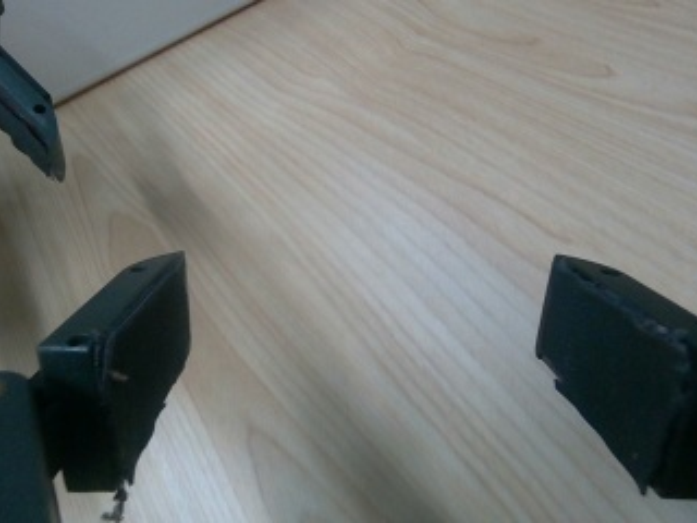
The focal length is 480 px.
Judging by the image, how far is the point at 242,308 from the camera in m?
0.177

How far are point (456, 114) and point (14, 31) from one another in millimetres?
238

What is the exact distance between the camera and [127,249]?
0.659 feet

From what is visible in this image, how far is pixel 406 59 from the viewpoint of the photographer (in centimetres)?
25.8

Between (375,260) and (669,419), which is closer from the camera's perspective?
(669,419)

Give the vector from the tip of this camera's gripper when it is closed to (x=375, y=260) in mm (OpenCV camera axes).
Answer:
(9, -7, 70)

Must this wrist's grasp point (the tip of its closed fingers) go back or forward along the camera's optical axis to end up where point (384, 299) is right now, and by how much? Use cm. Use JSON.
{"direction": "forward", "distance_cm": 5.9}

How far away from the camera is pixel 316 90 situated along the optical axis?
9.90 inches

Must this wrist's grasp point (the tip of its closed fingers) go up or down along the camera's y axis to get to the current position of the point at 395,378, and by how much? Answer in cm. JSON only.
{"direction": "down", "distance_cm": 3.1}

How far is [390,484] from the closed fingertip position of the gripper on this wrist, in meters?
0.063

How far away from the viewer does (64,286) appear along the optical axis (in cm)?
19.3

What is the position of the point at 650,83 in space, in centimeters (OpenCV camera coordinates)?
(13.6, -8.1, 22.2)

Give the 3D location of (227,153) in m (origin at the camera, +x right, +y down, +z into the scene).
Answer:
(-0.060, -0.053, 0.230)

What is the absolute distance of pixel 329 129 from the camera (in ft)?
0.761

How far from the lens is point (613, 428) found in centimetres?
7.9

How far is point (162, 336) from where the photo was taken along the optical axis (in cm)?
8.0

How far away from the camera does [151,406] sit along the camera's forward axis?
0.243 feet

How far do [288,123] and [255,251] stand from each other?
8.1 cm

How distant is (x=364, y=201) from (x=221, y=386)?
94 mm

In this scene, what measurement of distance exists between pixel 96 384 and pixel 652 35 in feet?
0.946

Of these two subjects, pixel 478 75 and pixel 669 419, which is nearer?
pixel 669 419

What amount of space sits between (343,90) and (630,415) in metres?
0.213

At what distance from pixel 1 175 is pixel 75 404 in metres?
0.245

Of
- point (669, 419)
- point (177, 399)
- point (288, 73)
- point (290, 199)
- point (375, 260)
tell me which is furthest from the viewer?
point (288, 73)

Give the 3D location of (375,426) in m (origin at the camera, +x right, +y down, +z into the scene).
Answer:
(0.008, 0.051, 0.146)

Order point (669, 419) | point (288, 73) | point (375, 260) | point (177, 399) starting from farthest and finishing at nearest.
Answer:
point (288, 73) → point (375, 260) → point (177, 399) → point (669, 419)

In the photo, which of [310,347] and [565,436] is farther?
[310,347]
